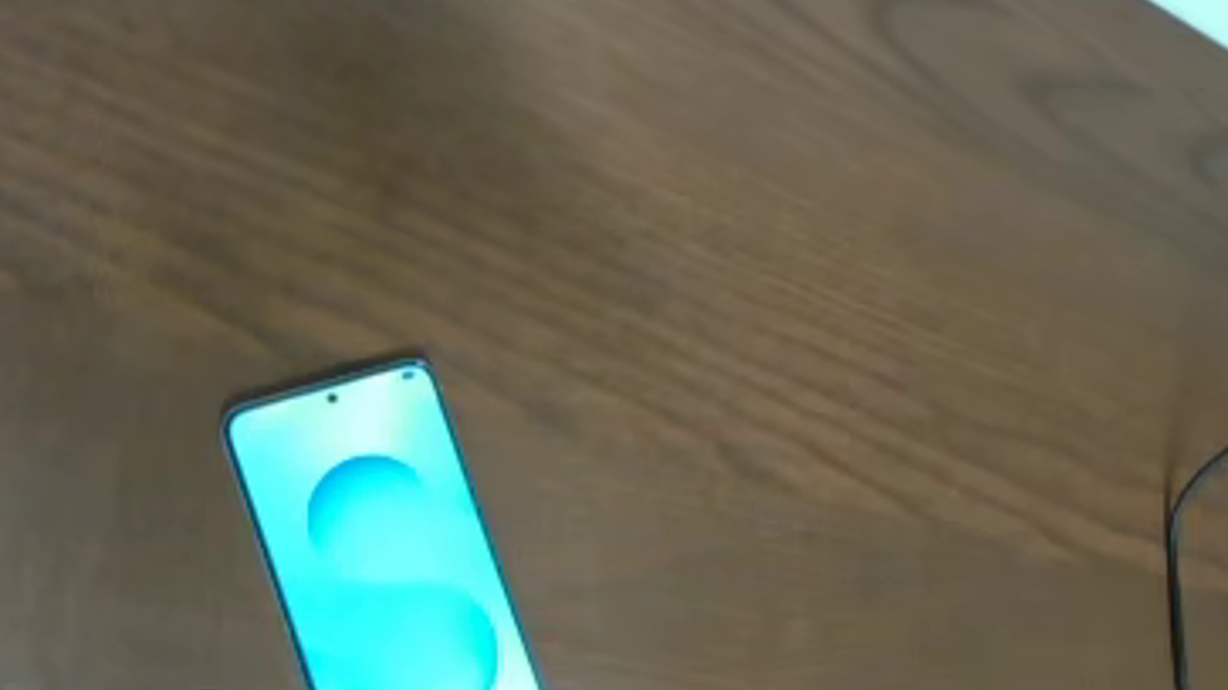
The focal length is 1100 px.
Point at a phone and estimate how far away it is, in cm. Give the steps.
Position in the image: (397, 610)
Endpoints: (291, 632), (497, 565)
Apparent span = sqrt((497 - 291)^2 + (632 - 565)^2) = 217 px
Actual span: about 6.7 cm
Distance from the camera = focal length * actual span / apparent span = 1100 * 6.7 / 217 = 34.0 cm
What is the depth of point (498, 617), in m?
0.369
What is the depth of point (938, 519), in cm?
49.0
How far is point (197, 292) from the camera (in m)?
0.350
